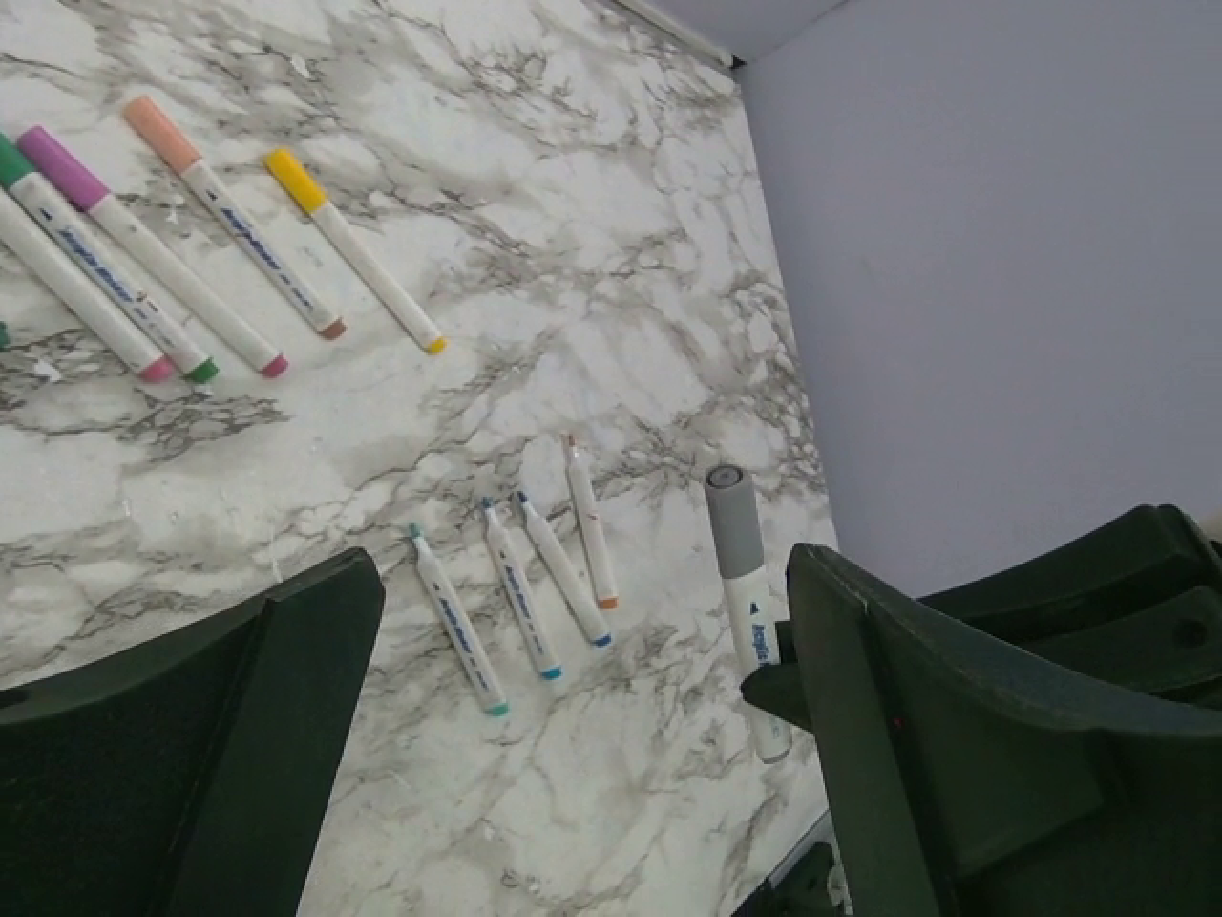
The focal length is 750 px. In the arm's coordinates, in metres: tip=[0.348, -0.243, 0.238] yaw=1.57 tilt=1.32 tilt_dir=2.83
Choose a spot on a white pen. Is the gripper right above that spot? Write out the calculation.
White pen: pixel (541, 533)
Spot straight below the gripper: (162, 630)
Offset right in the image ≈ 0.192 m
Offset up in the image ≈ 0.067 m
Image right, in the arm's axes = (cos(yaw), sin(yaw)) = (cos(1.57), sin(1.57)) = (0.001, 1.000)
Image up, in the arm's axes = (-sin(yaw), cos(yaw)) = (-1.000, 0.001)
Move = offset right × image right + offset up × image up = 0.192 × (0.001, 1.000) + 0.067 × (-1.000, 0.001) = (-0.067, 0.192) m
Goal = tip + move = (0.348, -0.243) + (-0.067, 0.192) = (0.281, -0.051) m
Distance to move = √((-0.067)² + 0.192²) = 0.203 m
Lined up (within 0.02 m)? 0.203 ≥ 0.02, so no
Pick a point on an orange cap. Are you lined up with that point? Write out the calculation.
Orange cap: pixel (142, 113)
Spot straight below the gripper: (162, 630)
Offset right in the image ≈ -0.045 m
Offset up in the image ≈ 0.208 m
Image right, in the arm's axes = (cos(yaw), sin(yaw)) = (cos(1.57), sin(1.57)) = (0.001, 1.000)
Image up, in the arm's axes = (-sin(yaw), cos(yaw)) = (-1.000, 0.001)
Move = offset right × image right + offset up × image up = -0.045 × (0.001, 1.000) + 0.208 × (-1.000, 0.001) = (-0.208, -0.045) m
Goal = tip + move = (0.348, -0.243) + (-0.208, -0.045) = (0.140, -0.288) m
Distance to move = √((-0.208)² + (-0.045)²) = 0.213 m
Lined up (within 0.02 m)? 0.213 ≥ 0.02, so no
